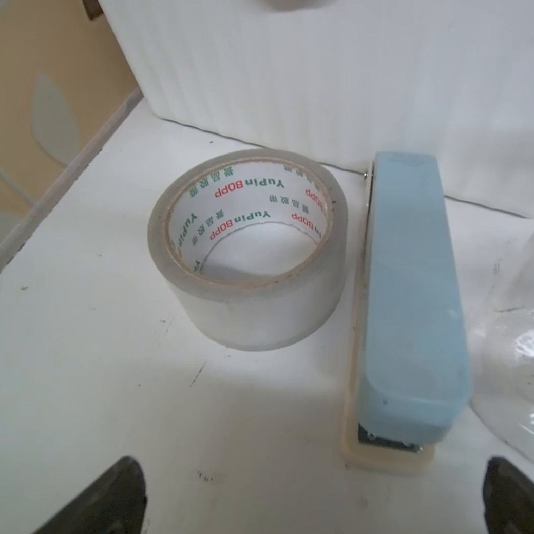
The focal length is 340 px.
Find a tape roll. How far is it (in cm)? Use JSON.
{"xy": [251, 187], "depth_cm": 19.9}
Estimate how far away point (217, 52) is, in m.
0.214
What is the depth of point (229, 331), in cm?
16.7
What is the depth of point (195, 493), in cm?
14.7
